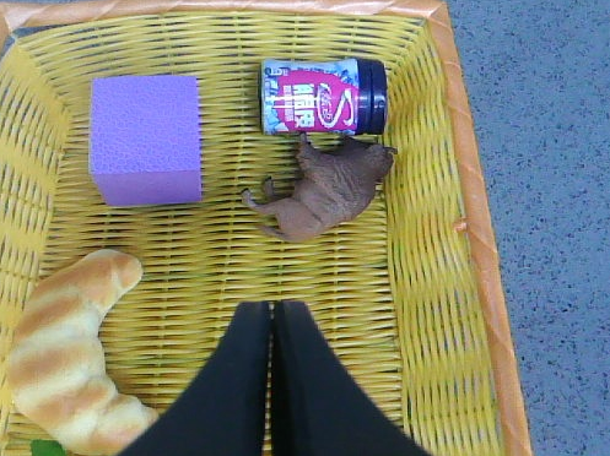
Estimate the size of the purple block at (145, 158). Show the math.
True size ≈ 7.7 cm
Opposite edges: (145, 76), (145, 204)
Size in pixels = 204 − 76 = 128 px
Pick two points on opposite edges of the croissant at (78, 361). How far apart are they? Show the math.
True size ≈ 10.0 cm
Opposite edges: (69, 266), (88, 454)
Size in pixels = √((88 − 69)² + (454 − 266)²) = 189 px
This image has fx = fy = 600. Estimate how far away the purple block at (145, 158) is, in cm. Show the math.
Distance = focal length × true size / size in pixels = 600 × 7.7 / 128 = 36.1 cm
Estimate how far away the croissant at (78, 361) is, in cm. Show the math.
Distance = focal length × true size / size in pixels = 600 × 10.0 / 189 = 31.7 cm
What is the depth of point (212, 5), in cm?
38.0
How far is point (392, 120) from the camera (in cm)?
40.1
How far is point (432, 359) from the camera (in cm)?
32.8
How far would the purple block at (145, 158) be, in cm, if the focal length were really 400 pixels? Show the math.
Distance = focal length × true size / size in pixels = 400 × 7.7 / 128 = 24.1 cm
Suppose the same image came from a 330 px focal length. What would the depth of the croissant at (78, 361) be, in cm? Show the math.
Distance = focal length × true size / size in pixels = 330 × 10.0 / 189 = 17.5 cm
